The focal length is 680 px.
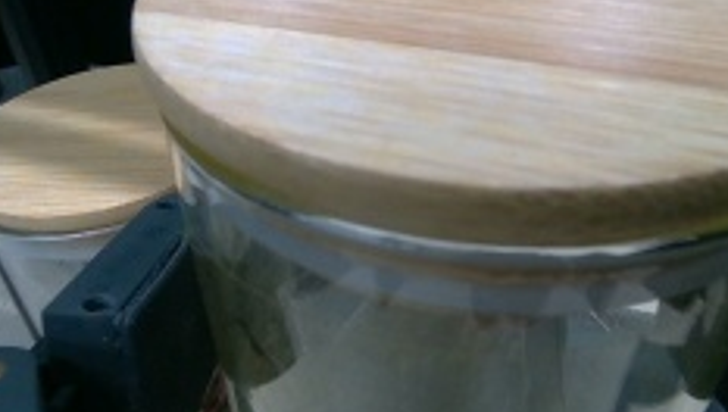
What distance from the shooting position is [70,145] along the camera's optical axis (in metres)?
0.157

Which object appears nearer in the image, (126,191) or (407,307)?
(407,307)

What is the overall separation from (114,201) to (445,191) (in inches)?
4.37

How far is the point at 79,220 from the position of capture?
13.8 cm

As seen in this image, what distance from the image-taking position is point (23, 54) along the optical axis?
1.233 ft

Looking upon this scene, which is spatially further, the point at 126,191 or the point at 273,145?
the point at 126,191

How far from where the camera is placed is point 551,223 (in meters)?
0.043

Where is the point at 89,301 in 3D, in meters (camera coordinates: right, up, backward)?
(-0.028, -0.010, -0.070)

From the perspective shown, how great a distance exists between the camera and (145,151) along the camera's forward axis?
15.3 cm

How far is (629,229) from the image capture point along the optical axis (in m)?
0.044

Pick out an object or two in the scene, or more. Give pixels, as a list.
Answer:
- round wooden lid [492, 54]

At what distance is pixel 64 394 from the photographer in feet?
0.225

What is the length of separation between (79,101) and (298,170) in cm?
14.5

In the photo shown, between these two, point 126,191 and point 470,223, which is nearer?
point 470,223

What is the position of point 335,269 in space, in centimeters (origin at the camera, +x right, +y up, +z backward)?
(-0.2, -0.5, -4.9)

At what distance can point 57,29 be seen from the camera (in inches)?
15.22

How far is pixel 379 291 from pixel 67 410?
3.8 centimetres
